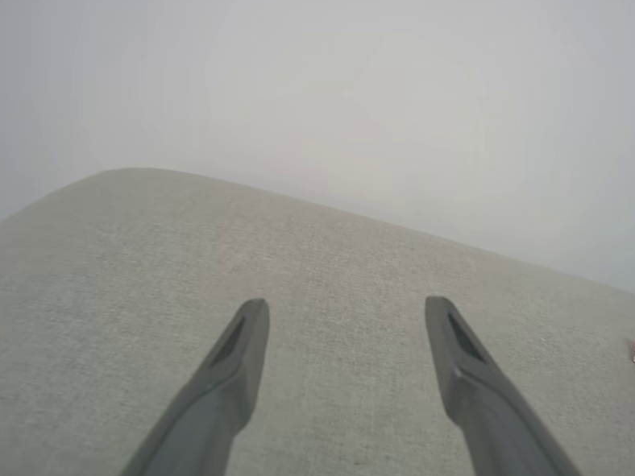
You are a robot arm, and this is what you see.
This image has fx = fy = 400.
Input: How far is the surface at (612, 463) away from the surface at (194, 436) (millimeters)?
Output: 235 millimeters
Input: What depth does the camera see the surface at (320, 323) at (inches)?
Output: 9.8 inches
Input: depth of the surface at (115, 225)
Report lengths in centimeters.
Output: 31.9 centimeters
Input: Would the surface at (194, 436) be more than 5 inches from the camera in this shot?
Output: no
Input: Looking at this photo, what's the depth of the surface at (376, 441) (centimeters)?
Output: 19.1 centimeters
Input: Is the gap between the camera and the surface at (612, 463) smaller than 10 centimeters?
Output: no
